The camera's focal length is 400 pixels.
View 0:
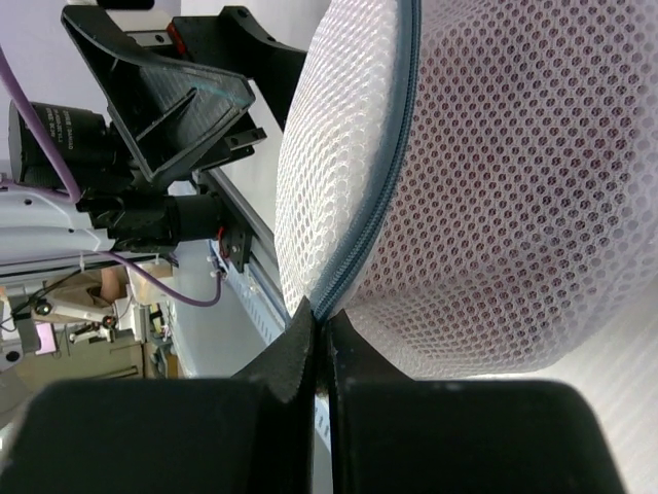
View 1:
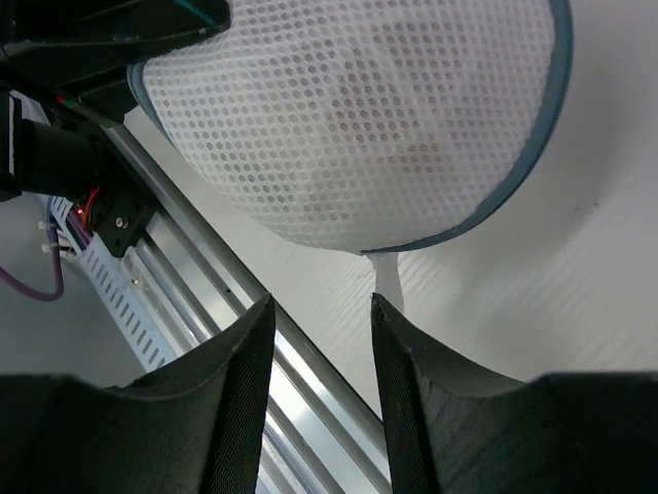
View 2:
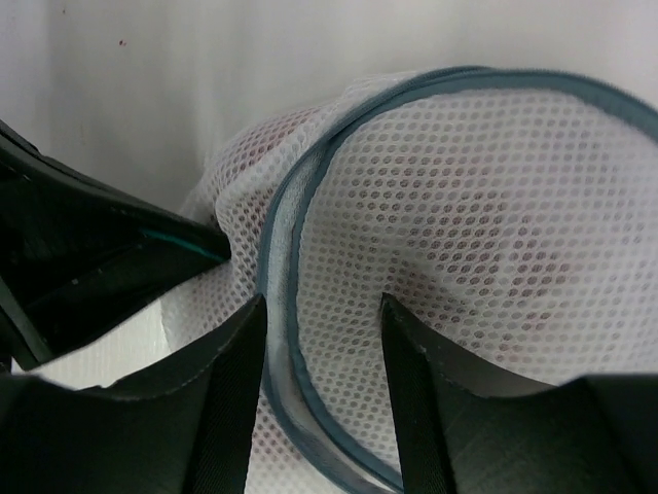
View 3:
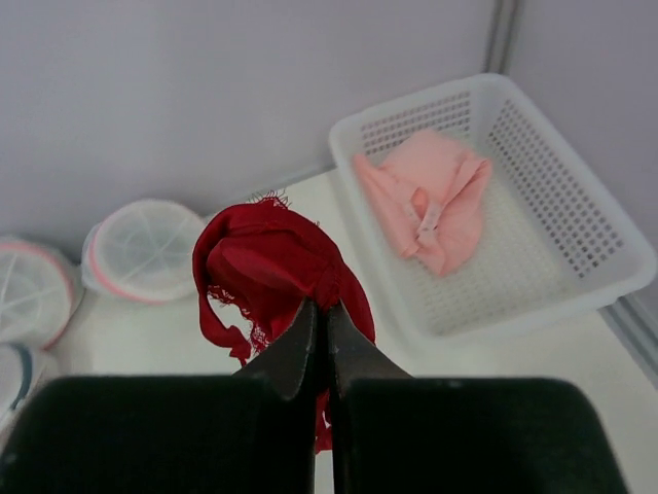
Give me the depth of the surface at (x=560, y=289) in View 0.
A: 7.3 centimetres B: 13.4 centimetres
B: 13.4 centimetres
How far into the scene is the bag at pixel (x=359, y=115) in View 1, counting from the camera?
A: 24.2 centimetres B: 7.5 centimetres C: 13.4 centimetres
C: 13.4 centimetres
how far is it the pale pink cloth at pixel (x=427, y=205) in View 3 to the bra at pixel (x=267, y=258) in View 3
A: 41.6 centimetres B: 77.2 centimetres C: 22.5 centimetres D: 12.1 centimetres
A: 41.6 centimetres
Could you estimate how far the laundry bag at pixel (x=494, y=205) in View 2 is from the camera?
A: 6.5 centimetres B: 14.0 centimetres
B: 14.0 centimetres
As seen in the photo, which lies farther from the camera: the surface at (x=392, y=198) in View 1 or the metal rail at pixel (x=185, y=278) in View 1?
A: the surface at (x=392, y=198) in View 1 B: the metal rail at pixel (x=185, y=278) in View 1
B: the metal rail at pixel (x=185, y=278) in View 1
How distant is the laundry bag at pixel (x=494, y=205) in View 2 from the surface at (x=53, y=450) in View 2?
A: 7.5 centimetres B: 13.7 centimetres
B: 13.7 centimetres
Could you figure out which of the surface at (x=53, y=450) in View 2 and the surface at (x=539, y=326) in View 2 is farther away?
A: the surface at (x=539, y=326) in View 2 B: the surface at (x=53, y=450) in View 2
A: the surface at (x=539, y=326) in View 2
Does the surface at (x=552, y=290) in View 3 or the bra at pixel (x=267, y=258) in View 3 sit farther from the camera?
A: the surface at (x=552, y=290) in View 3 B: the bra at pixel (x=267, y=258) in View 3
A: the surface at (x=552, y=290) in View 3
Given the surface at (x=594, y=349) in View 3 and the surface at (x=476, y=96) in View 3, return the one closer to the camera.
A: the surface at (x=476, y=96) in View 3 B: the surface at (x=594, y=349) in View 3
B: the surface at (x=594, y=349) in View 3
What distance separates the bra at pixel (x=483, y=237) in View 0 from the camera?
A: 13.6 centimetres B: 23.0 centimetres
A: 13.6 centimetres
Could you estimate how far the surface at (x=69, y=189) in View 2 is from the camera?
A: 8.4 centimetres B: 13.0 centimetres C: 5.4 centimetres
B: 13.0 centimetres
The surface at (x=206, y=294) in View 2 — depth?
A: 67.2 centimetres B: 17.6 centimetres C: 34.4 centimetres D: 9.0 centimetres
B: 17.6 centimetres
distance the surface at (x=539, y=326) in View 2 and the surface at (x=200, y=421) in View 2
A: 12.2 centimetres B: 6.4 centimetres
A: 12.2 centimetres
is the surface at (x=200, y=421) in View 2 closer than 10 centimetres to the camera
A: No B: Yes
B: Yes
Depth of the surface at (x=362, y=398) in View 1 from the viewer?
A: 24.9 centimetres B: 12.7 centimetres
A: 24.9 centimetres
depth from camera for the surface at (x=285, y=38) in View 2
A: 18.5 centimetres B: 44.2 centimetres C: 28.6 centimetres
A: 18.5 centimetres
